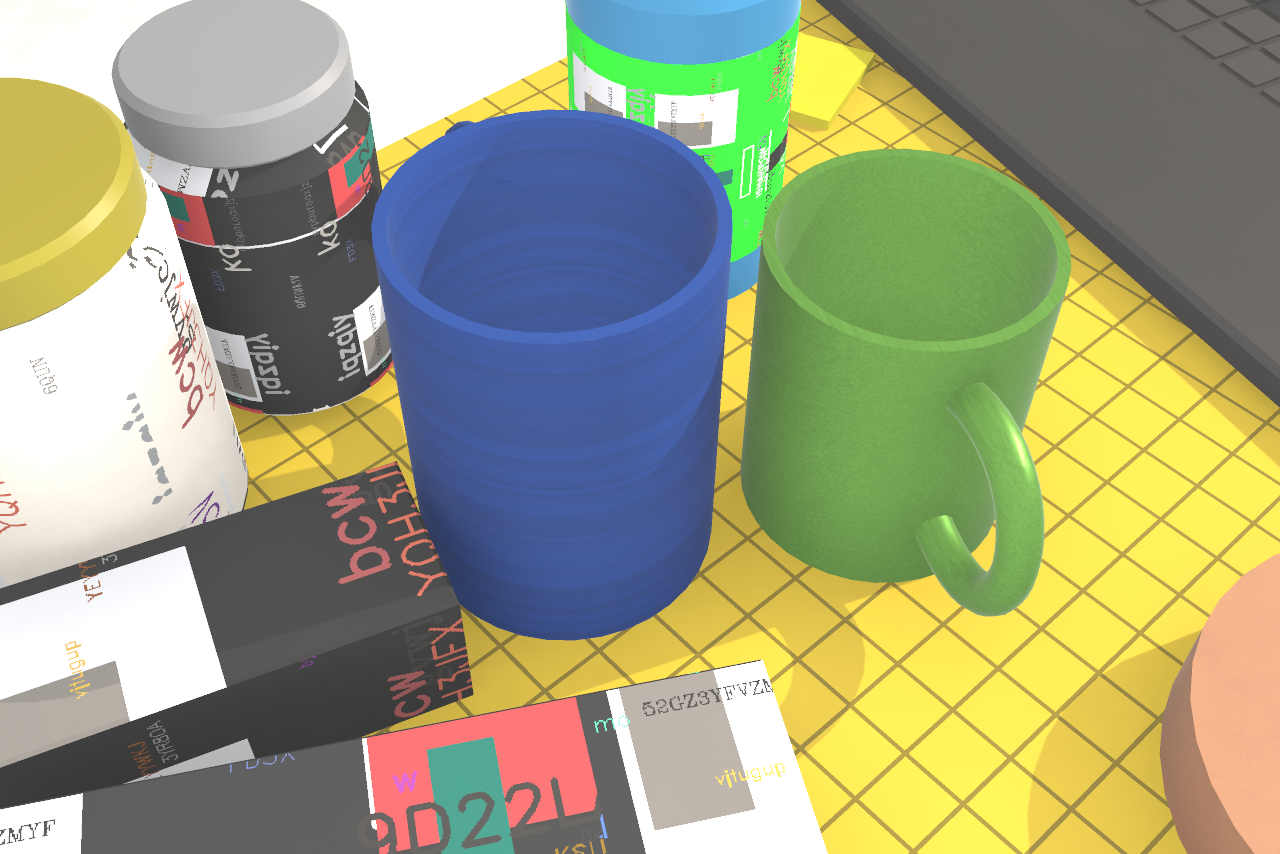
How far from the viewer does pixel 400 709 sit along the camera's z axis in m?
0.33

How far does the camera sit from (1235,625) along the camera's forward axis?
0.32 meters

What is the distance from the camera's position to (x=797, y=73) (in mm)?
501

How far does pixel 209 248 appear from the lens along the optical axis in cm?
34.5

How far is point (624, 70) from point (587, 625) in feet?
0.47

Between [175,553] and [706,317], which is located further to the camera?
[175,553]

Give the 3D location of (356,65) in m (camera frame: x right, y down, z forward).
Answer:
(-0.374, -0.476, 1.876)

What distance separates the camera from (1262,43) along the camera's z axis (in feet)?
1.64

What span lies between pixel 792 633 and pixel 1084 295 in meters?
0.16

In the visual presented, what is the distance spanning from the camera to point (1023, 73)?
0.49 metres

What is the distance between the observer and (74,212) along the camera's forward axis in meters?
0.28

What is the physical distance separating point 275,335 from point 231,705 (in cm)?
10.6

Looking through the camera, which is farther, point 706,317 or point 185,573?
point 185,573

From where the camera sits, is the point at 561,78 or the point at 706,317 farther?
the point at 561,78

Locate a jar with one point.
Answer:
[265,192]

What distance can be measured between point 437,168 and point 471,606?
0.11m

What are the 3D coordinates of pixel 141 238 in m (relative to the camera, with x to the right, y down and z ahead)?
(-0.105, -0.040, 0.301)

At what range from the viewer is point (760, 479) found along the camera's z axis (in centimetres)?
36.0
